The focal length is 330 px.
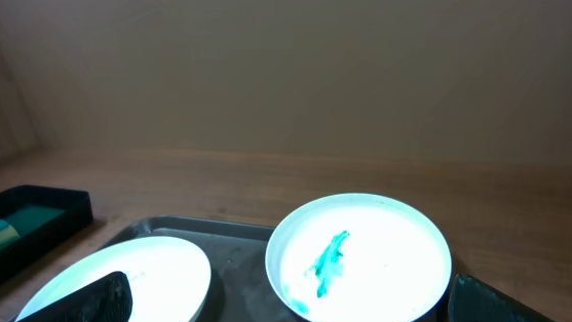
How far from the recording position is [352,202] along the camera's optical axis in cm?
40.8

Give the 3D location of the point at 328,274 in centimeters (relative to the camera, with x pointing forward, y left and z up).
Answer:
(33.7, -4.3, -11.6)

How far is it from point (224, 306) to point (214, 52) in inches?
18.60

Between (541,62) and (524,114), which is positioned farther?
(524,114)

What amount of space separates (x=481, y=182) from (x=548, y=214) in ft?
0.336

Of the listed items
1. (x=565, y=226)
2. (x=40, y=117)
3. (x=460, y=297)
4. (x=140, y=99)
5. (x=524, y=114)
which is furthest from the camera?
(x=40, y=117)

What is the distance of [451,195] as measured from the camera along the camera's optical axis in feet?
1.561

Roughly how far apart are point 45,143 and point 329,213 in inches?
34.84

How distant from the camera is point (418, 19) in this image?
0.499 metres

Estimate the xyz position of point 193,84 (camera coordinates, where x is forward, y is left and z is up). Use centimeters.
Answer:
(68.2, 18.7, 15.5)

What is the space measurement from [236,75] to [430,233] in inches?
17.87

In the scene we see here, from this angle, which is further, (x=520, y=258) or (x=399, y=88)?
(x=399, y=88)

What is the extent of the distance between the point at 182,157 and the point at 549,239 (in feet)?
2.093

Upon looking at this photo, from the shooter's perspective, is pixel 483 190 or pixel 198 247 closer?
pixel 198 247

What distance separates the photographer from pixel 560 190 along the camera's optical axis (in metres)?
0.459

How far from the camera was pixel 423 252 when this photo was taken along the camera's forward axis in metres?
0.337

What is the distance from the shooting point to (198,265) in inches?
14.24

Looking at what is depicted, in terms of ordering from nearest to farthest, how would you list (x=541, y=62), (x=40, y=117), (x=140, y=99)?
1. (x=541, y=62)
2. (x=140, y=99)
3. (x=40, y=117)

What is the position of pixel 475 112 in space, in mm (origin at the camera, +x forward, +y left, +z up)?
(526, -304, 78)

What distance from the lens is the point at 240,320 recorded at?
0.309m

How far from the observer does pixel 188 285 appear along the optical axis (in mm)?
352

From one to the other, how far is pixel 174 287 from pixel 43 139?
808 mm

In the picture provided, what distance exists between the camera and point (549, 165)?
522 millimetres
